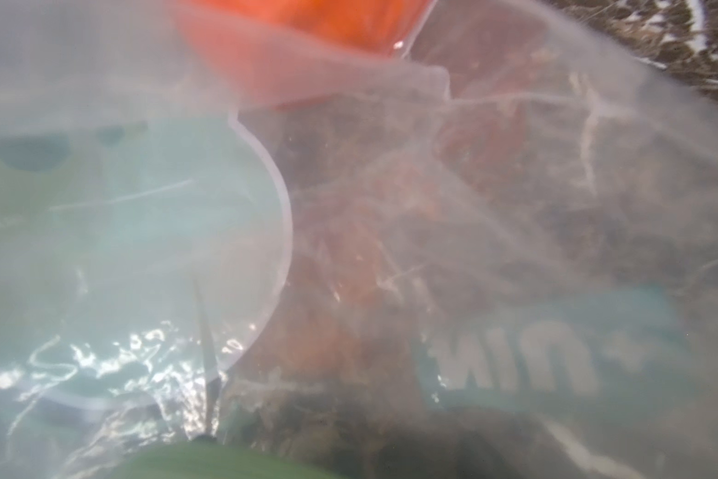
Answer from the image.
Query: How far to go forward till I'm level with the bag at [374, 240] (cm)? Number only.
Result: 7.3
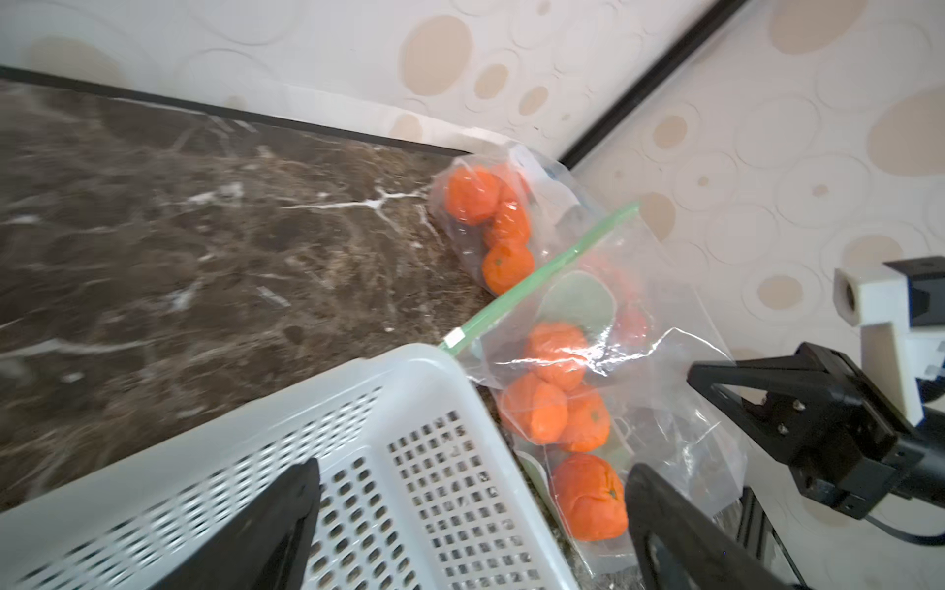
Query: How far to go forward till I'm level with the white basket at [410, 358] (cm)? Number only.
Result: 10.8
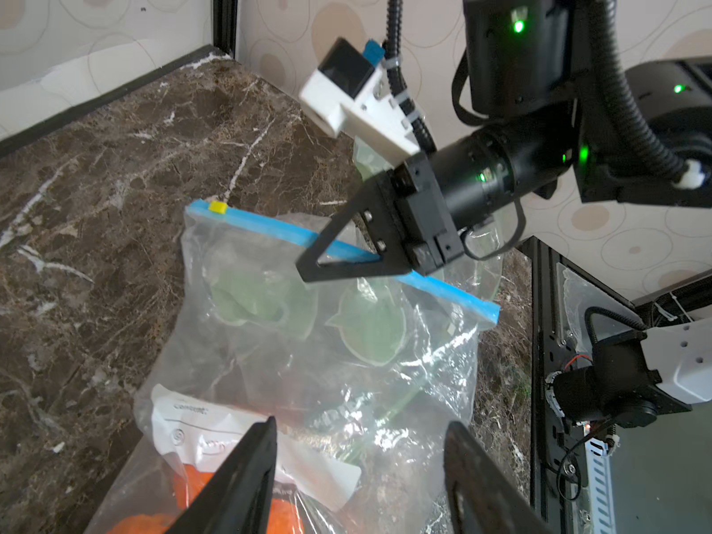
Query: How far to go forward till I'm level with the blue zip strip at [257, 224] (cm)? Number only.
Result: 16.5
